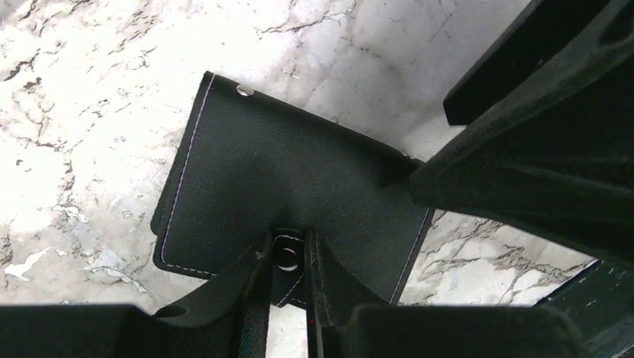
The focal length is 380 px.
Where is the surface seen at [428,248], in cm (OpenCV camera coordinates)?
(5.6, 3.5, 18.7)

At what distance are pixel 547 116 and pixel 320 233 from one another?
92 millimetres

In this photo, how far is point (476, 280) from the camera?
7.76 inches

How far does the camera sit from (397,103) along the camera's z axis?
0.550ft

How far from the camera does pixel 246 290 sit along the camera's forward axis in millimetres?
86

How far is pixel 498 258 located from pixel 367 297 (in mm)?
143

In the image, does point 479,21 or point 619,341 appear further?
point 619,341

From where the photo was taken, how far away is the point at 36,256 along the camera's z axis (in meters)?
0.151

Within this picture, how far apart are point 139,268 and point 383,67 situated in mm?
138

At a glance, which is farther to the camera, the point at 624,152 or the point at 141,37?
the point at 141,37

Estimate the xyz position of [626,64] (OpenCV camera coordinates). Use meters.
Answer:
(0.056, -0.021, 0.070)

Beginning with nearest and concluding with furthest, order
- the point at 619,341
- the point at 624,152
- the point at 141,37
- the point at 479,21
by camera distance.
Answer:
the point at 624,152, the point at 141,37, the point at 479,21, the point at 619,341

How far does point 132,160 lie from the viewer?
151 mm

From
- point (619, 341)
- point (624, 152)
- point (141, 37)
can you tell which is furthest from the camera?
point (619, 341)

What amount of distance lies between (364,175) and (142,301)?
0.372 ft

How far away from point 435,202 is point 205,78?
3.68 inches

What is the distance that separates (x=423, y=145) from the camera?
17.4 cm

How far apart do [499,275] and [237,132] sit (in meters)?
0.157

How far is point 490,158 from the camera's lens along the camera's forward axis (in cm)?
10.2

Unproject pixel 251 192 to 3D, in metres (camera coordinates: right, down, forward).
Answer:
(-0.026, 0.006, 0.146)

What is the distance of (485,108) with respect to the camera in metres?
0.150

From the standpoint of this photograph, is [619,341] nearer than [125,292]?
No

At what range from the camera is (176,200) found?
14.2cm
